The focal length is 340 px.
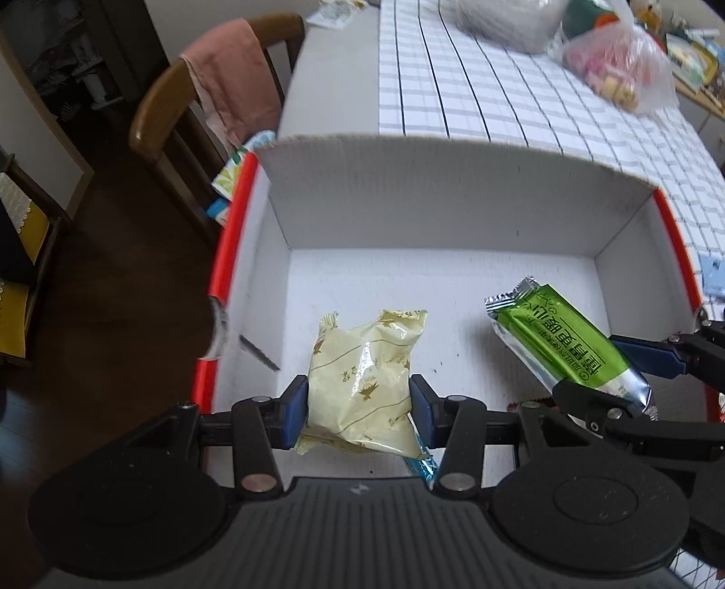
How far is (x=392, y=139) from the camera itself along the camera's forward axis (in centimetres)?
17.2

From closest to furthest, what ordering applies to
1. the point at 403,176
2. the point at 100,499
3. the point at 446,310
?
the point at 100,499 < the point at 403,176 < the point at 446,310

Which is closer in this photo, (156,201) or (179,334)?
(179,334)

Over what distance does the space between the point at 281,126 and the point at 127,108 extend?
237.1 centimetres

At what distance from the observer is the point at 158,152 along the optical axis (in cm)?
39.7

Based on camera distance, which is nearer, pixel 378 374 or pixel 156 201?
pixel 378 374

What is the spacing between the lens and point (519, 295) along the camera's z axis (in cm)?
19.4

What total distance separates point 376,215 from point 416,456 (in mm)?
160

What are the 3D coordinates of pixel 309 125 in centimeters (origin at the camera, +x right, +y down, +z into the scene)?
(-5.4, -19.3, 33.4)

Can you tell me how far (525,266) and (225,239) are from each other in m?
0.226

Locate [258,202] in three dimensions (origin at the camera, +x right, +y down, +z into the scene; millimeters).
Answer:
(-55, -55, 177)

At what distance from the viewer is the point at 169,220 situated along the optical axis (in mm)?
1208

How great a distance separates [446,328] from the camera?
0.240 m

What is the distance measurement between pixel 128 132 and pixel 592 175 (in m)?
2.299

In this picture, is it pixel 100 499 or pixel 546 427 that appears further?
pixel 546 427

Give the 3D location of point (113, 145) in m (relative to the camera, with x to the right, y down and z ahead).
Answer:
(-1.498, -0.960, 1.508)

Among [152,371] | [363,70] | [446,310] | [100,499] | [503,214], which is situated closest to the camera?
[100,499]

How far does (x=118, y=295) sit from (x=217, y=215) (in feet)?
2.772

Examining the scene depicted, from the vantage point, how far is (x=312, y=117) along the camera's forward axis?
13.38 inches

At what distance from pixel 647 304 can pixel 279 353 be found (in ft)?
0.898

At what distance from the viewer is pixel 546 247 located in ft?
0.814

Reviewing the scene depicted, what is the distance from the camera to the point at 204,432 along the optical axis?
0.297 ft

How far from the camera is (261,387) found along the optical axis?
0.637 feet
